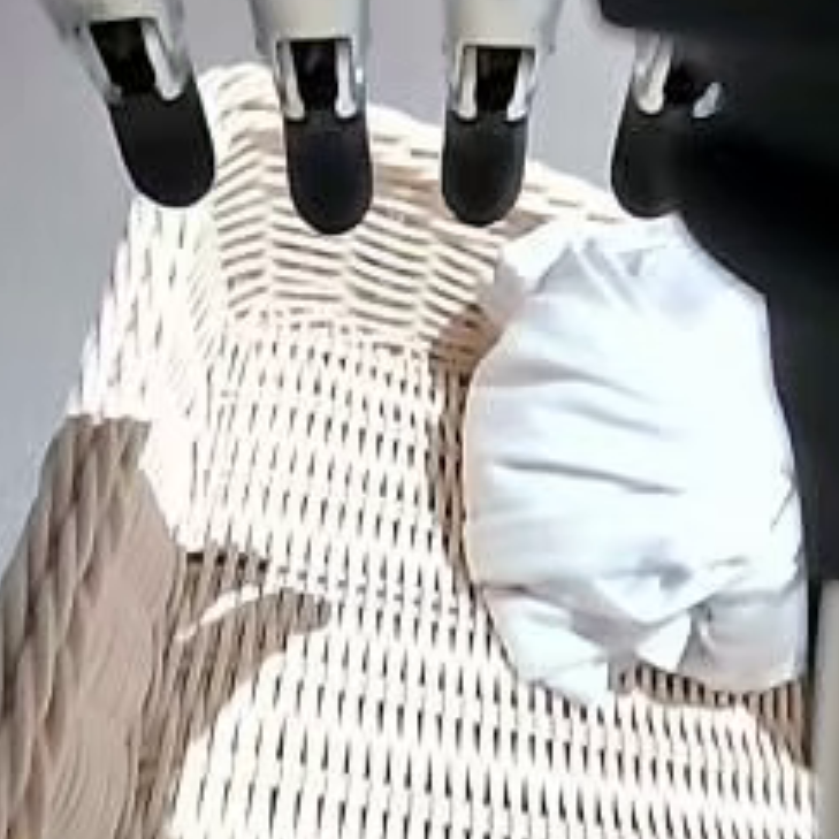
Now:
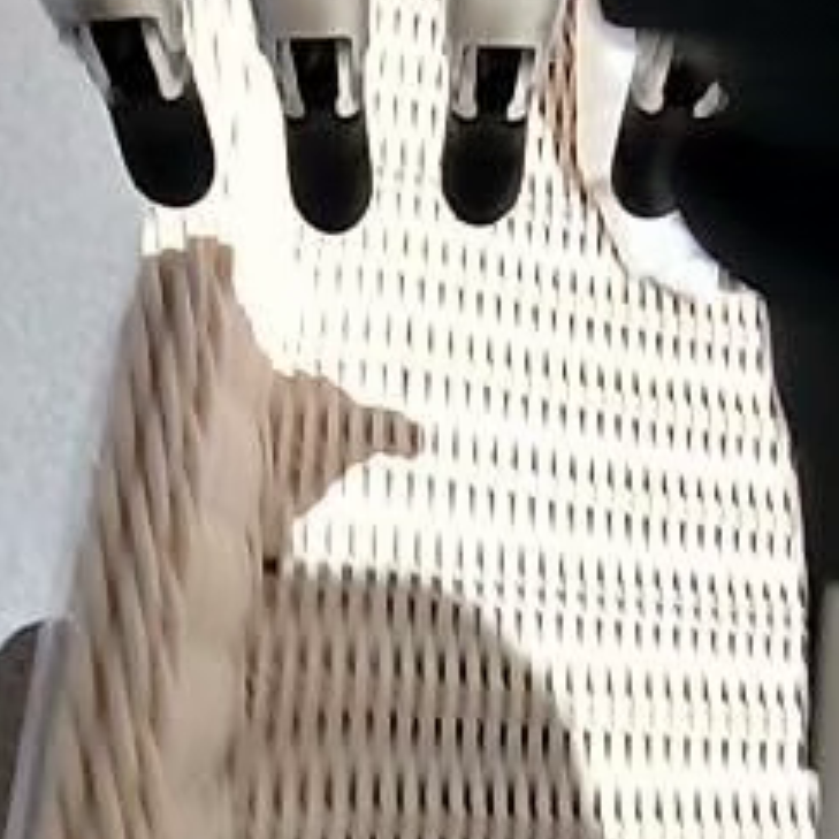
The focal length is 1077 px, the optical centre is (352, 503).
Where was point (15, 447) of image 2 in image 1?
out of view
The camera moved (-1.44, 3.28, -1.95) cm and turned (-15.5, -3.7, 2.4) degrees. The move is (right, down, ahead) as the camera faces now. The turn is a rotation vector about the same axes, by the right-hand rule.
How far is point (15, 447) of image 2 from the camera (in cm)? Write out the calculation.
Match in image 1: out of view, so can't triangulate
Depth by eye ≈ 57.1 cm
